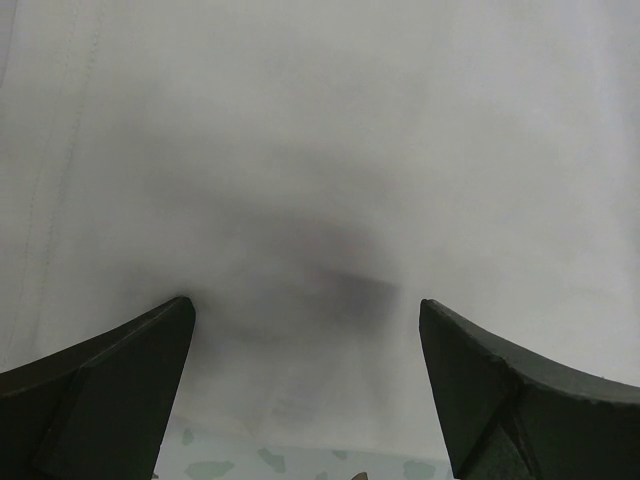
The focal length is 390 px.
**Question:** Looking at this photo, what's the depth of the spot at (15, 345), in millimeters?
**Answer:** The camera is 142 millimeters from the spot at (15, 345).

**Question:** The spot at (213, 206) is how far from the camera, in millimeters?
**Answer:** 142 millimeters.

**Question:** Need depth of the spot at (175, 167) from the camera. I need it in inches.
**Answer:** Close to 5.4 inches.

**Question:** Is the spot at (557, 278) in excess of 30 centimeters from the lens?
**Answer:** nope

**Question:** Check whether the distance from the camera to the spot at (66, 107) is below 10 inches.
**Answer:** yep

